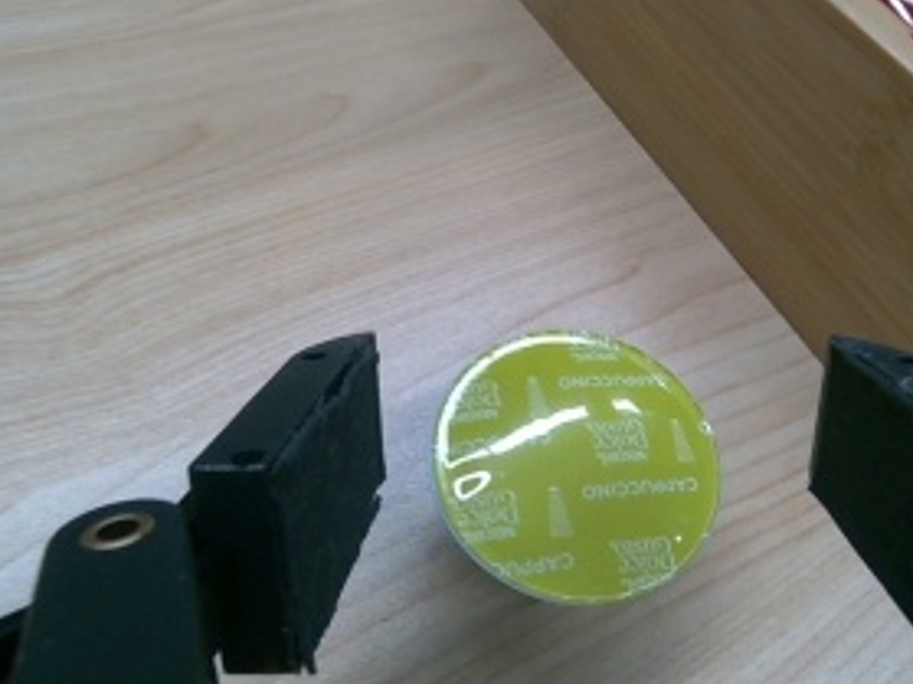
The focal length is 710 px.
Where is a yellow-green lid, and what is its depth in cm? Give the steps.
Location: (574, 456)
Opposite edges: (436, 468), (718, 468)
Span in pixels = 718 − 436 = 282 px
True span ≈ 5.1 cm
Distance = focal length × true span / span in pixels = 710 × 5.1 / 282 = 12.8 cm
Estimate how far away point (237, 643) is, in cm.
6.4
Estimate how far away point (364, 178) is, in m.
0.204
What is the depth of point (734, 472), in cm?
17.2
